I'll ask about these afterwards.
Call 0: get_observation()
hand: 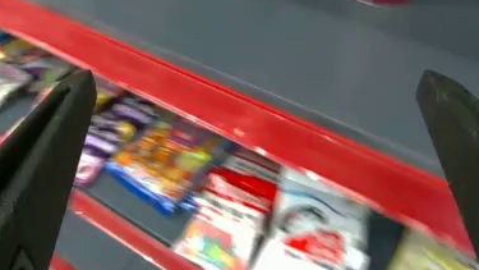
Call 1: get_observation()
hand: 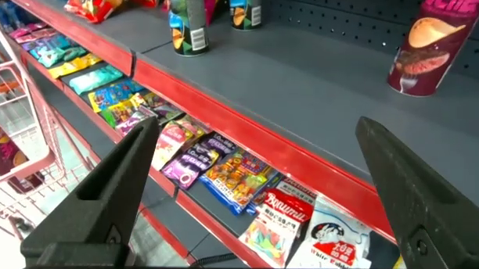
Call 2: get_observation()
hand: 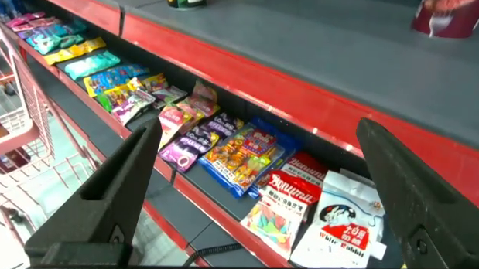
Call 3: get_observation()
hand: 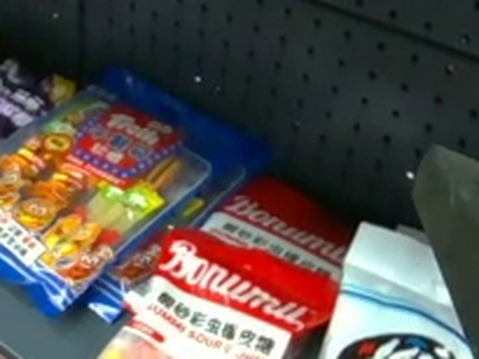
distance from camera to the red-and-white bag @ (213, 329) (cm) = 49.5
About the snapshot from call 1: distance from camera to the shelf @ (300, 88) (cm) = 36.8
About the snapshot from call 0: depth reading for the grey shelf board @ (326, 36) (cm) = 37.6
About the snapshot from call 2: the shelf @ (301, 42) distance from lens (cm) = 29.2
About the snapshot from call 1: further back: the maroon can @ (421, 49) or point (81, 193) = maroon can @ (421, 49)
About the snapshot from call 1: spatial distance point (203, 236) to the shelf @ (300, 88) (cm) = 84.0
